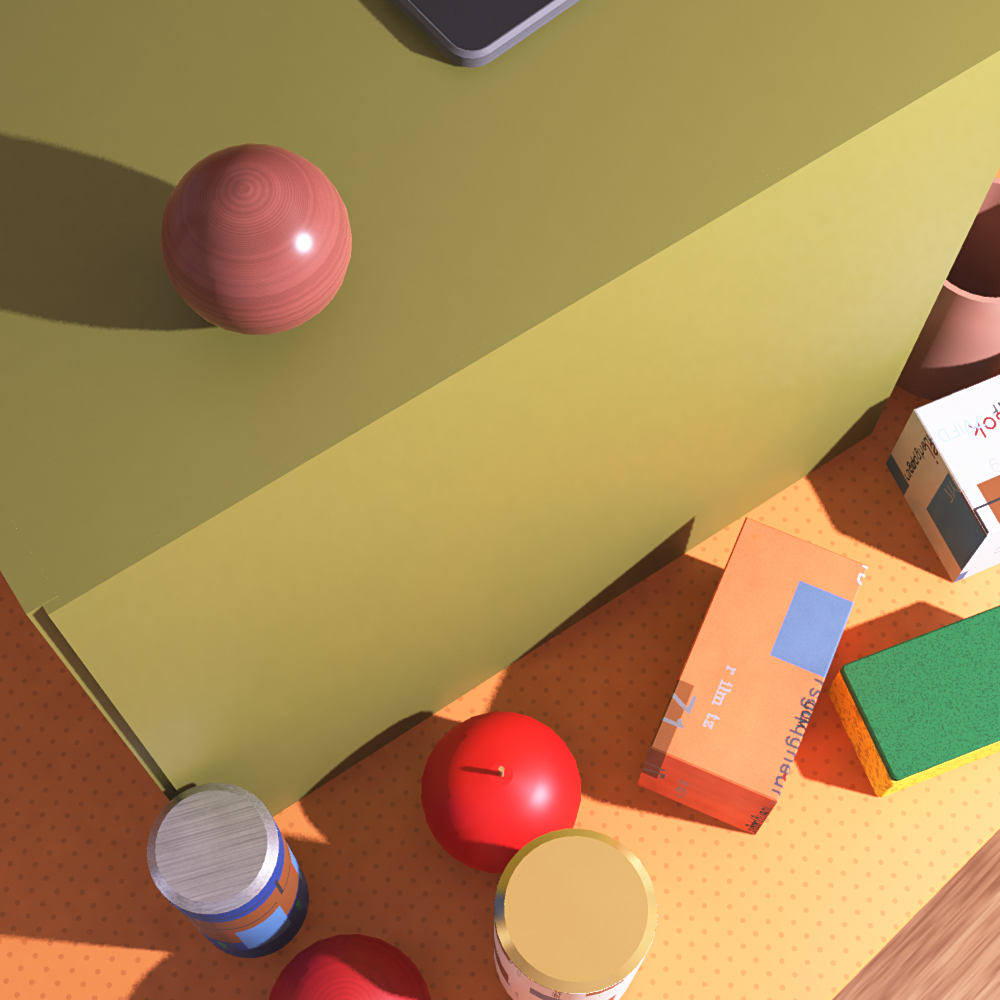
What's the distance from my viewpoint to the ball near (256, 239)?
Answer:
50.0 cm.
Tell me which of the can near (228, 869) and the point at (541, 293) is more distant from the lens.
Answer:
The can near (228, 869).
Is the point at (917, 457) at a shallower depth than the point at (265, 456)? Yes or no?
Answer:
No.
